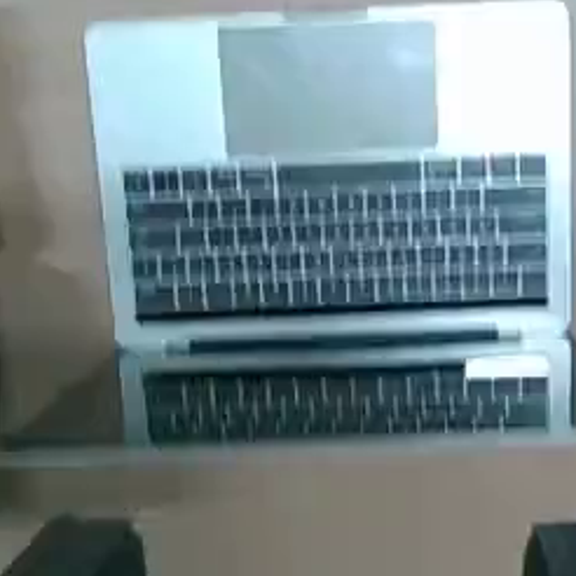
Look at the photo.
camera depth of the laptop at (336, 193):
23.3 inches
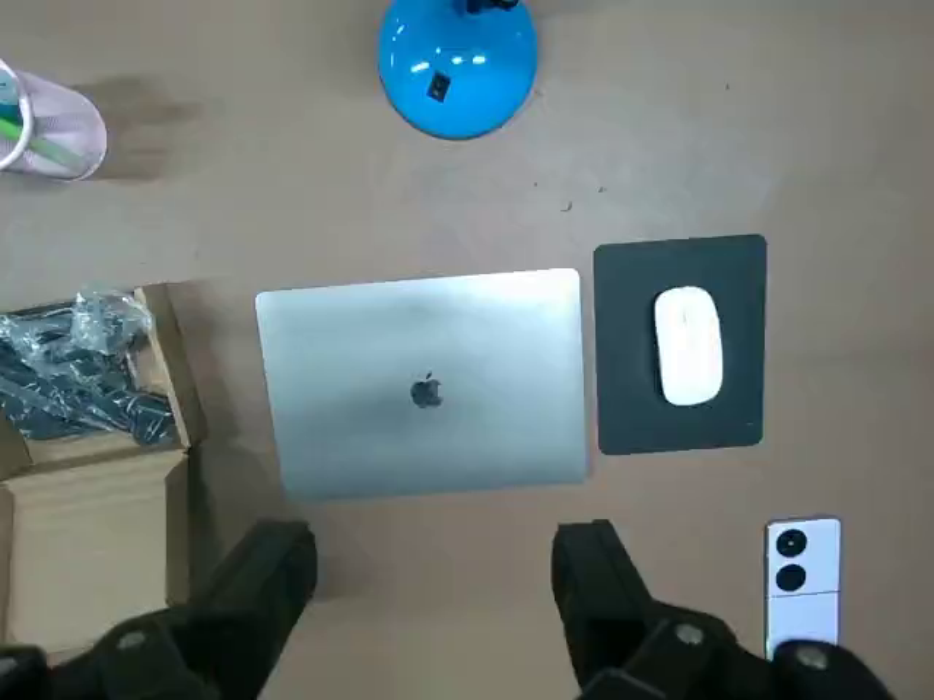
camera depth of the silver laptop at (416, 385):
21.7 inches
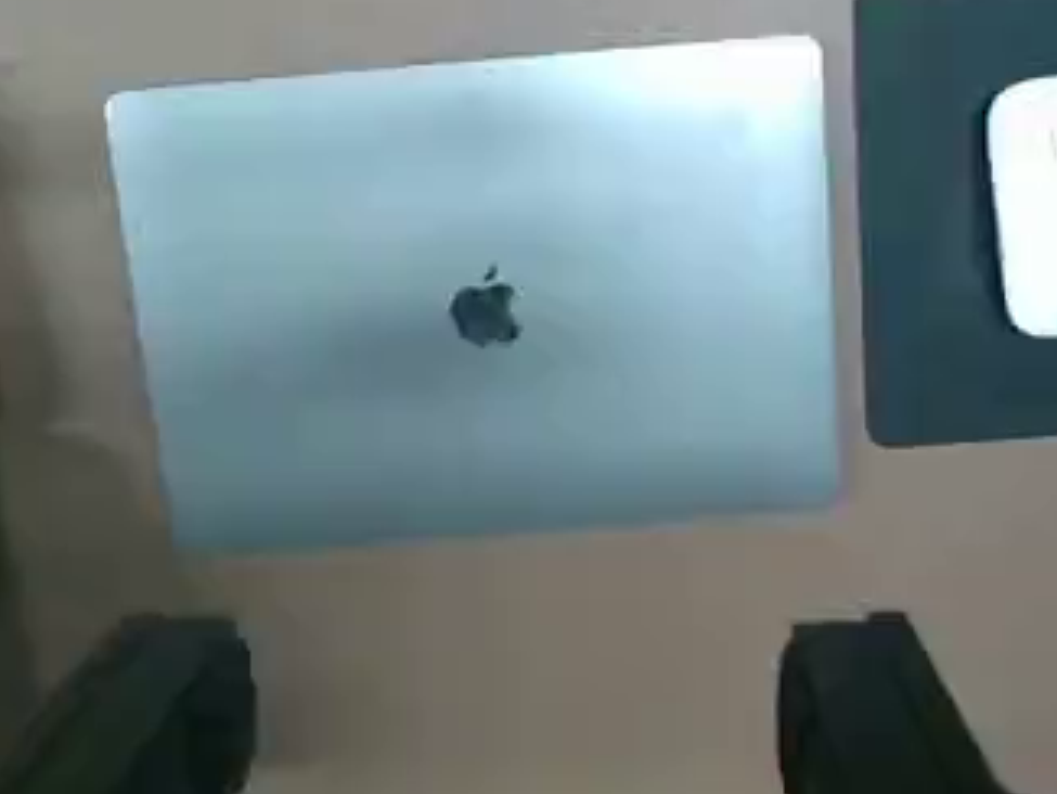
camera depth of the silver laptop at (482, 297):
21.9 inches
